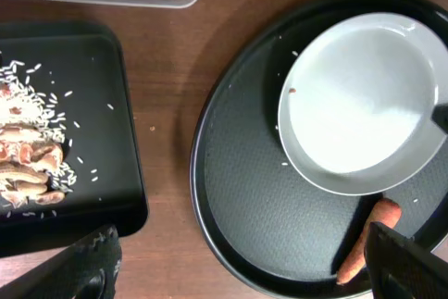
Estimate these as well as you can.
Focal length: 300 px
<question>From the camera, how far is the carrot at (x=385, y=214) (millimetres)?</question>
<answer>350 millimetres.</answer>
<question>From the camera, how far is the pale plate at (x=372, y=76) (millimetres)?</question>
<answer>322 millimetres.</answer>
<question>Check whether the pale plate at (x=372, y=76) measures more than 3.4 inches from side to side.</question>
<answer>Yep.</answer>
